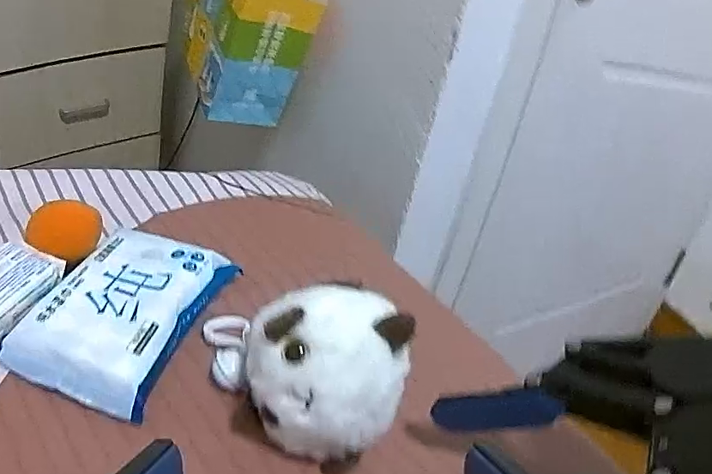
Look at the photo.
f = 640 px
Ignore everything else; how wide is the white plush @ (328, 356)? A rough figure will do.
Maybe 7 centimeters.
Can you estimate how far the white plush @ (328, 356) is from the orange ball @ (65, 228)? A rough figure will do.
It's about 17 centimeters.
